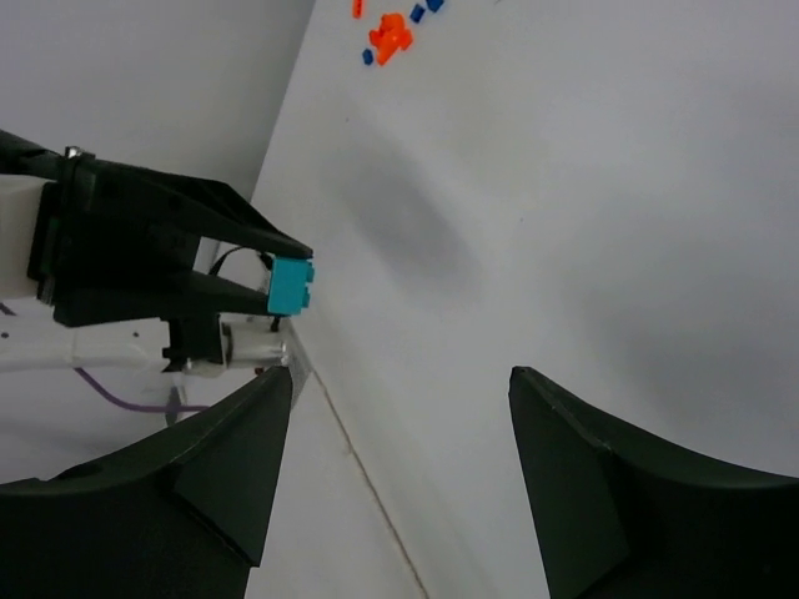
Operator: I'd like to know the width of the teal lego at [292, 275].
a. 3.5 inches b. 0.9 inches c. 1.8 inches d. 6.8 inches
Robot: b. 0.9 inches
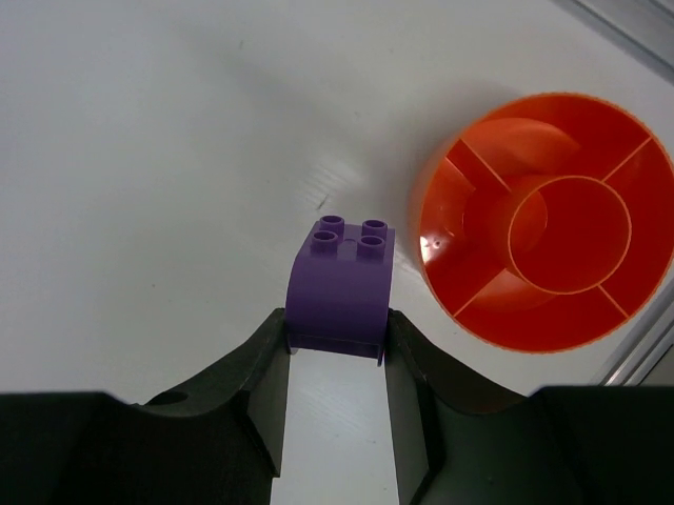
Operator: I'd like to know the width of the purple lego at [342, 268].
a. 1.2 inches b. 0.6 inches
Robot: a. 1.2 inches
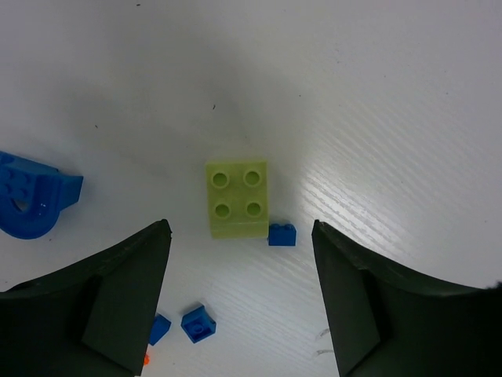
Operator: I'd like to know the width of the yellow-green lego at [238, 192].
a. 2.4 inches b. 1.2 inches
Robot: b. 1.2 inches
